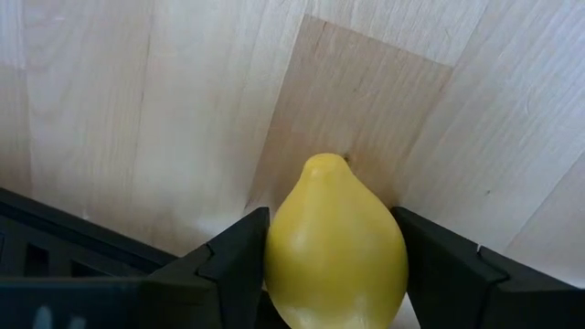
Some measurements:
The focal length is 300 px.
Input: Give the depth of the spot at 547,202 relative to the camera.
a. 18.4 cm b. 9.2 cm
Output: b
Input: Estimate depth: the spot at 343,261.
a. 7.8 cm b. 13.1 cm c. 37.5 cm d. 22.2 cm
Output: a
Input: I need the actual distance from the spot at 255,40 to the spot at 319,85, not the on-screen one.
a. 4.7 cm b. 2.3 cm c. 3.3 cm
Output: b
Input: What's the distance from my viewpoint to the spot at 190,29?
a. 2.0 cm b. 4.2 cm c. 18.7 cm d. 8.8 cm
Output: d
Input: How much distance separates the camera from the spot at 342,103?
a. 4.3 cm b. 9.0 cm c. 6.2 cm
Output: b
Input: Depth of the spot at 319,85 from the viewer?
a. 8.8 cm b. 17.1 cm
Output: a
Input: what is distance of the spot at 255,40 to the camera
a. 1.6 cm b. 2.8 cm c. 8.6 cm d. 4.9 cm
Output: c
